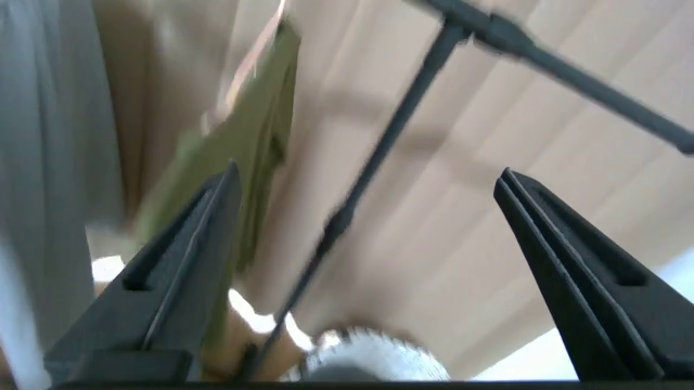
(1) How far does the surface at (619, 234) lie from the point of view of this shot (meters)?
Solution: approx. 0.798 m
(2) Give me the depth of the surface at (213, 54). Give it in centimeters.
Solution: approx. 66.0 cm
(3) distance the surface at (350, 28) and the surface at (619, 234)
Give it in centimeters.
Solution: approx. 75.6 cm
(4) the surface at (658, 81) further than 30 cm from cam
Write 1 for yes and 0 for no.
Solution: 1
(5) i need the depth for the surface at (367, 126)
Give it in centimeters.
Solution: approx. 71.5 cm
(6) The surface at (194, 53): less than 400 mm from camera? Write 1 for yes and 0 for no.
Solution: 0
